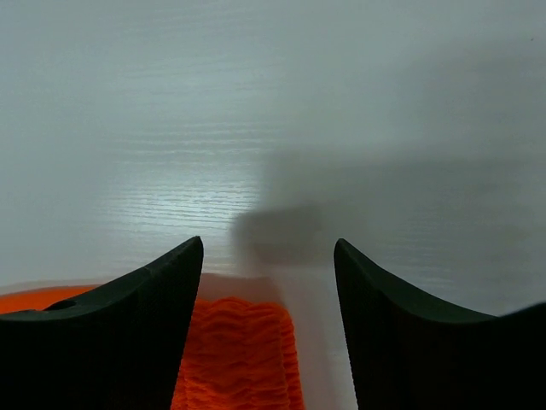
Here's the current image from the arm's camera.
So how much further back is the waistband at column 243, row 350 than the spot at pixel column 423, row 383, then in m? 0.099 metres
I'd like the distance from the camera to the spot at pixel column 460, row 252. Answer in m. 0.157 metres
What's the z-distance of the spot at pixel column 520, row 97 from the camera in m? 0.145 metres
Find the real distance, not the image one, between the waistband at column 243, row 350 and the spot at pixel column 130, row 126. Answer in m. 0.131 metres
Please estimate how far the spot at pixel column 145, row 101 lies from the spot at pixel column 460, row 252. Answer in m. 0.178 metres
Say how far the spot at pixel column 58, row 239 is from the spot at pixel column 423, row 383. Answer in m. 0.206 metres
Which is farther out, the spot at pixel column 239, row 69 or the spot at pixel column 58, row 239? the spot at pixel column 58, row 239
